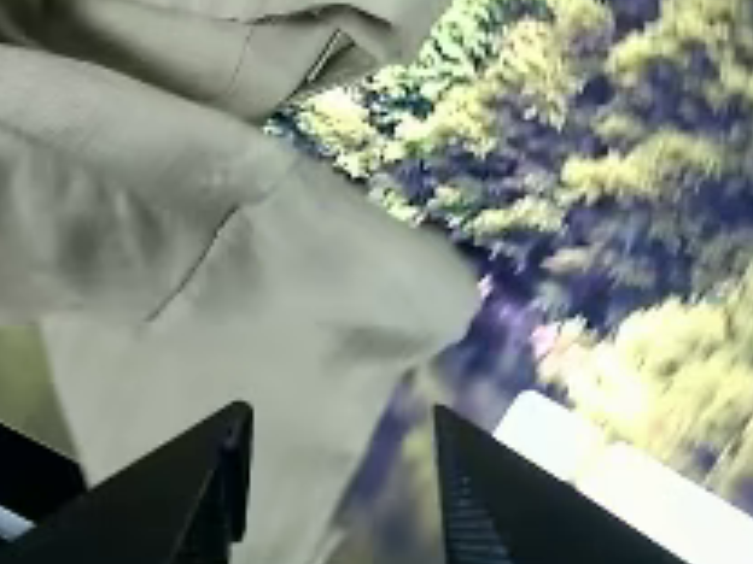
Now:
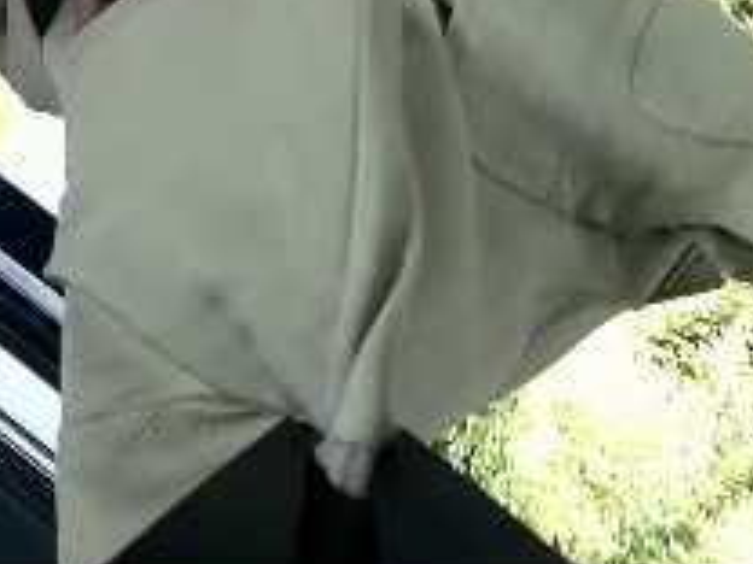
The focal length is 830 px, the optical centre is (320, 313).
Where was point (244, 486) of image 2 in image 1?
on the gripper
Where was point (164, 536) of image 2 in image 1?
on the gripper
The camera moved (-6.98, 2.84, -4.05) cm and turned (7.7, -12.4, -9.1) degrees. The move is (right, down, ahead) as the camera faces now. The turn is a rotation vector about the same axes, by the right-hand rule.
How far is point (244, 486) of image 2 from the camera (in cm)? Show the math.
Match in image 1: it moves with the camera, so can't triangulate
Depth ≈ 14.3 cm
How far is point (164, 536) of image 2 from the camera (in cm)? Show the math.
Match in image 1: it moves with the camera, so can't triangulate
Depth ≈ 12.8 cm
